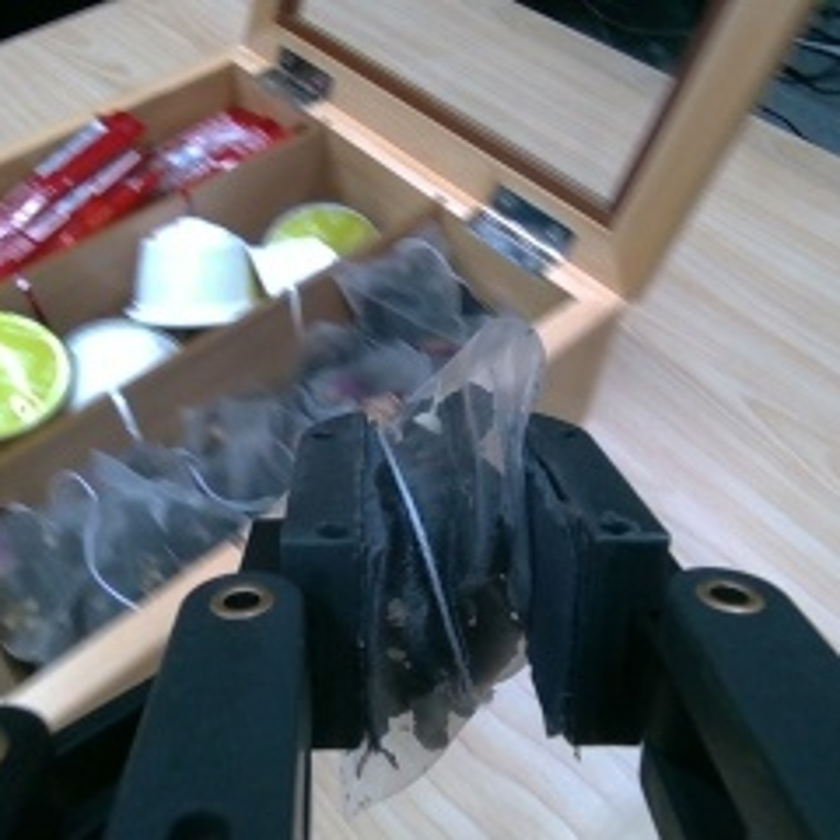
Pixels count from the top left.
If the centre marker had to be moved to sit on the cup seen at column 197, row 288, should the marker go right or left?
left
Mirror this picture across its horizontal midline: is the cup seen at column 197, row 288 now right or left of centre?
left
